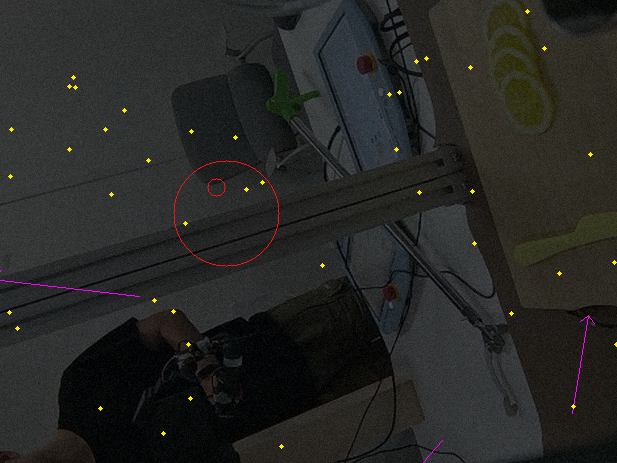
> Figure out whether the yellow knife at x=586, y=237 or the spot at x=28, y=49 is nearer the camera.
The yellow knife at x=586, y=237.
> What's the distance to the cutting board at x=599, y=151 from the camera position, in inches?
18.8 inches.
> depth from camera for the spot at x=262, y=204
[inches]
24.4 inches.
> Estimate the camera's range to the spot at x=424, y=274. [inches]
43.1 inches.
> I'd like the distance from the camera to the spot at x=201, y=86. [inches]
97.5 inches.
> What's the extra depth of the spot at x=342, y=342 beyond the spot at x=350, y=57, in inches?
24.1 inches.
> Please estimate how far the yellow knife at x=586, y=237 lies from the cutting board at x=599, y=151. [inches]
3.0 inches.
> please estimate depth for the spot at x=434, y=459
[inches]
51.6 inches.
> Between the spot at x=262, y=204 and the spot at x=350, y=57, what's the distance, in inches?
20.6 inches.
